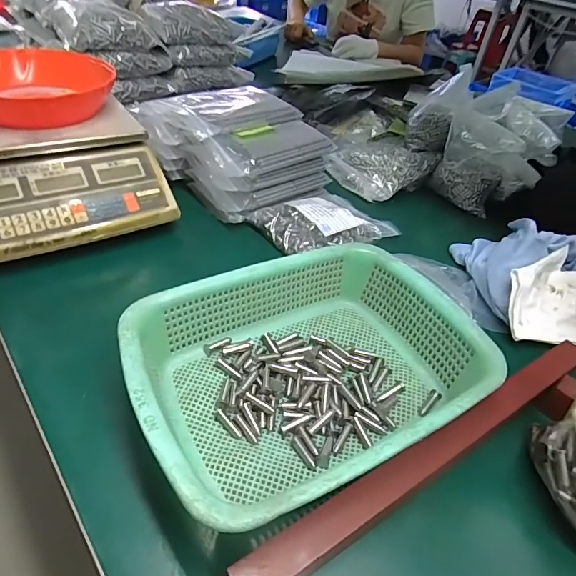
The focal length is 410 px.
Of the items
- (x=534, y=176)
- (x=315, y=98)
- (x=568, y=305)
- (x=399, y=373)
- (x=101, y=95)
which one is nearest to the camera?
(x=399, y=373)

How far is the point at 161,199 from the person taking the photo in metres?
0.56

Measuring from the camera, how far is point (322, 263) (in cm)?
45.5

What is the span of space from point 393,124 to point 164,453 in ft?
2.43

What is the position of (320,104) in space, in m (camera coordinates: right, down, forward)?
(0.066, -0.373, 0.837)

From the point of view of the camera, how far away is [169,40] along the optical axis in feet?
2.63

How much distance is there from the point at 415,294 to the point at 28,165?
1.587 ft

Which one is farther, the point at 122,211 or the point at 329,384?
the point at 122,211

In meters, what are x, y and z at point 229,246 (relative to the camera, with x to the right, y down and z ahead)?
(-0.088, -0.062, 0.622)

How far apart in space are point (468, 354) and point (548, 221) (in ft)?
1.15

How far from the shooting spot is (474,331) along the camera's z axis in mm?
377

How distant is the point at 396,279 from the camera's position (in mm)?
449

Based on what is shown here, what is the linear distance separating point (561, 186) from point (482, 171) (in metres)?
0.11

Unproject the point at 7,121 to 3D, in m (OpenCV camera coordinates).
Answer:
(-0.350, -0.207, 0.513)

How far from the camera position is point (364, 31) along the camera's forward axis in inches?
52.73

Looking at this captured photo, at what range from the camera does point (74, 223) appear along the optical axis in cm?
50.2

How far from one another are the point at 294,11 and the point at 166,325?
57.58 inches

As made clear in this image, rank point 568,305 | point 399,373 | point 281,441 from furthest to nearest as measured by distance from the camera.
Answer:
point 568,305 > point 399,373 > point 281,441

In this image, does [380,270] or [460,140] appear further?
[460,140]

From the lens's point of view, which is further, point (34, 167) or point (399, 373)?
point (34, 167)

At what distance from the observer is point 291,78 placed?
0.92 meters

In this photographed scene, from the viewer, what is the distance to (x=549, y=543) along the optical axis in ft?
1.10

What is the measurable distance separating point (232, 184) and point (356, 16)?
43.21 inches
